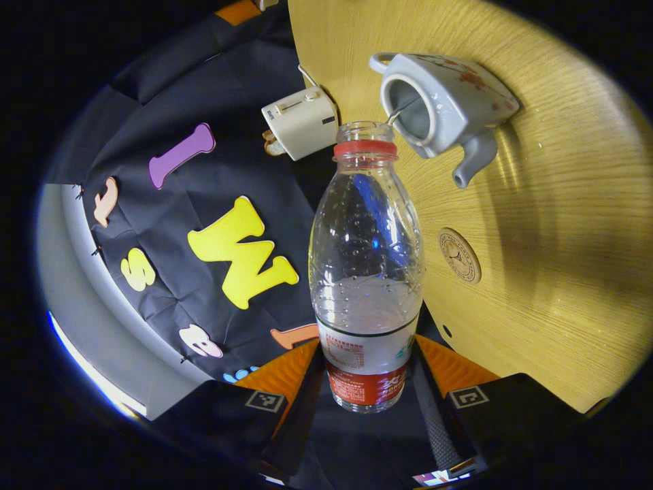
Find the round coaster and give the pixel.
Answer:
(459, 246)

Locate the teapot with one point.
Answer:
(441,109)

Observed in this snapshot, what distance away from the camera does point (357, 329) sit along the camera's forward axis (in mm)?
86

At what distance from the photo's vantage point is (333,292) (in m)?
0.09

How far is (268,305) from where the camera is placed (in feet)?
2.36

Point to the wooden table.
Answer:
[581, 224]

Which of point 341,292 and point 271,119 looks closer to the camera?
point 341,292

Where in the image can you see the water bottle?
[366,272]

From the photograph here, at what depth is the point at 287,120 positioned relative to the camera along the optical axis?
0.38 meters

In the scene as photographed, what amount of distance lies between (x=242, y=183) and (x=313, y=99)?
1.251 ft

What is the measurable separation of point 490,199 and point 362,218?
6.50 inches

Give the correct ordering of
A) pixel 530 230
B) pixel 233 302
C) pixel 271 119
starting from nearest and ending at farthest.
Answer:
pixel 530 230
pixel 271 119
pixel 233 302

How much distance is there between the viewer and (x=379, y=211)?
8.1 cm

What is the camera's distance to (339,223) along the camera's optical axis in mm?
85

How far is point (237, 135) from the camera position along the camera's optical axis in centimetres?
61.9

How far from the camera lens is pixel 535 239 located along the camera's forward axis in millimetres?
120

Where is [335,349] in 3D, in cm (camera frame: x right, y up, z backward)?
(0.2, -5.9, -9.7)

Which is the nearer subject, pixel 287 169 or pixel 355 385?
pixel 355 385

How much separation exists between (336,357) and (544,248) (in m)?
0.19

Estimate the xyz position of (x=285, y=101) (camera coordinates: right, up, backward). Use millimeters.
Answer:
(-109, 348, -371)

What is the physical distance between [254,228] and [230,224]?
8.9cm
